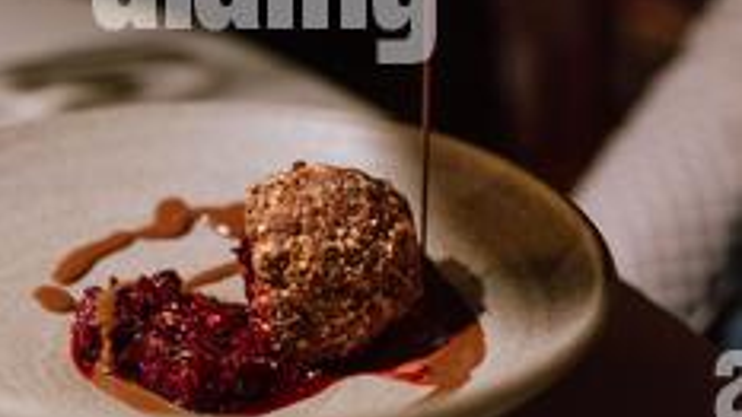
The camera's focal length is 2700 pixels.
Input: How about the dessert ball, does it exceed 0.1 meters across?
a. No
b. Yes
Output: a
Input: Please give distance of the chocolate sauce stream @ [428, 65] from the dessert ball @ [329, 259].
a. 0.062 meters
b. 0.029 meters
Output: a
